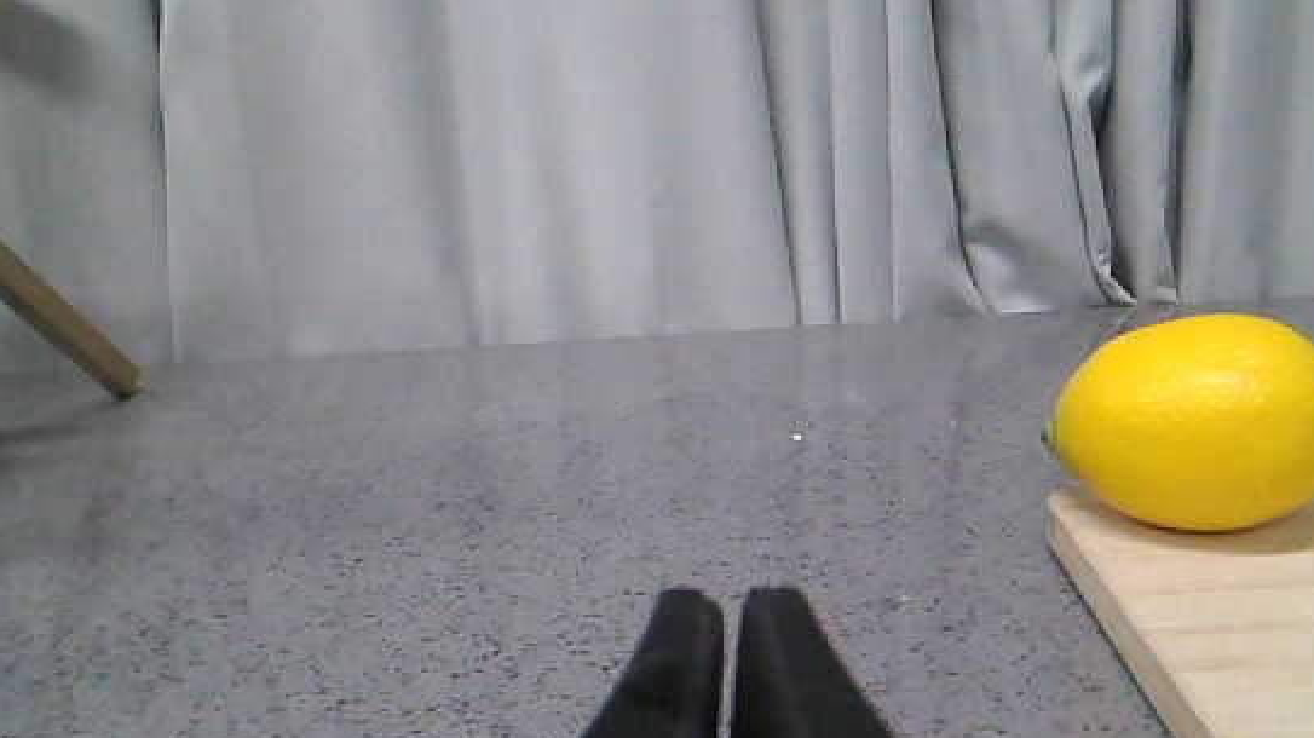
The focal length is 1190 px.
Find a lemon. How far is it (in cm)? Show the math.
Pixel: (1211, 419)
Endpoints: (1120, 510), (1298, 332)
Span in the image = sqrt((1298 - 1120)**2 + (510 - 332)**2) = 252 px
Physical span ~ 7.3 cm
Distance from the camera = focal length * physical span / span in the image = 1190 * 7.3 / 252 = 34.5 cm
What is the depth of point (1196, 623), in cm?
32.0
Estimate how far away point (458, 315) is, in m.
0.729
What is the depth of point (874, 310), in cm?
72.9
